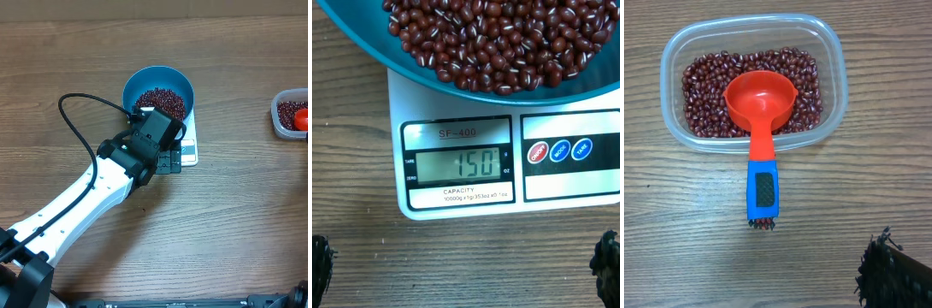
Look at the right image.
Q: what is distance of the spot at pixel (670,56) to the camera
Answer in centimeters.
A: ~23.2 centimeters.
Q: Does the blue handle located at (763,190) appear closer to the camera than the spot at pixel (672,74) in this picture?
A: Yes.
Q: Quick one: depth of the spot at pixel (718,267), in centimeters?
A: ~28.0 centimeters.
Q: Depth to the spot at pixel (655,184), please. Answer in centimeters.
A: ~28.4 centimeters.
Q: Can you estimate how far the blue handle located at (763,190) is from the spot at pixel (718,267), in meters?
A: ~0.130 meters.
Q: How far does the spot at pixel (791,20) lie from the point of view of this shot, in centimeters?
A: ~24.6 centimeters.
